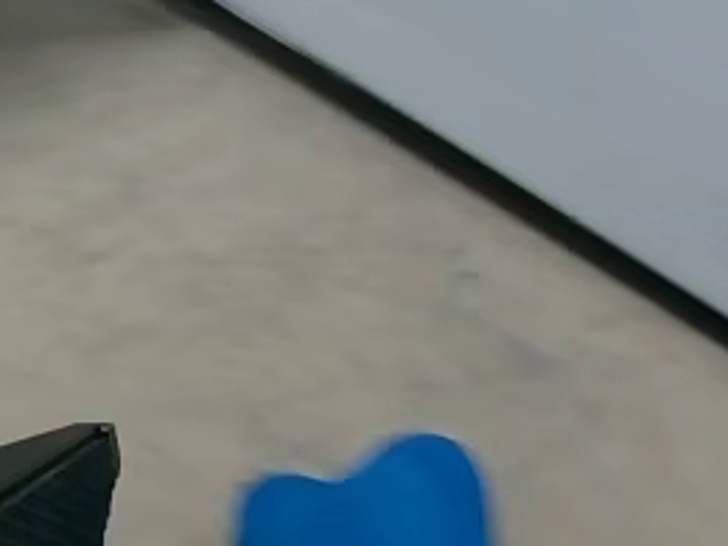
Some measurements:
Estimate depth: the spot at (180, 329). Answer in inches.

About 7.8 in.

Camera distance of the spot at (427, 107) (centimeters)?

About 24.0 cm.

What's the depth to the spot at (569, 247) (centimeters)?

About 23.0 cm.

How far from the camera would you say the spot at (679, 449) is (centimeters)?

About 19.5 cm.

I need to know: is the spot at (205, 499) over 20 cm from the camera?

No.

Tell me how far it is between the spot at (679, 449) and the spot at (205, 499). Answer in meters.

About 0.084 m.

